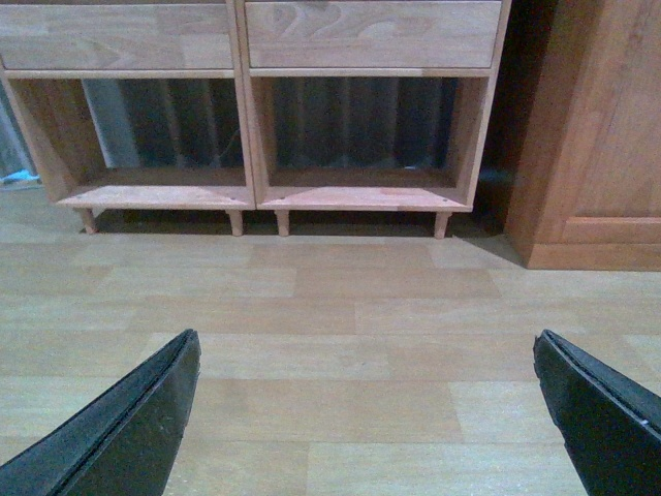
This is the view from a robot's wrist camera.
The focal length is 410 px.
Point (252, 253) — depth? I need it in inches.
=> 44.8in.
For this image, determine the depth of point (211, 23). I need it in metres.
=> 0.907m.
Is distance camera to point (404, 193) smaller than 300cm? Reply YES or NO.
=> YES.
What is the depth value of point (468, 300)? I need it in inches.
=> 37.9in.
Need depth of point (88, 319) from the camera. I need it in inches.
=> 35.5in.
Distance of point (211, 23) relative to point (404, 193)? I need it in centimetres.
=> 67.9cm.
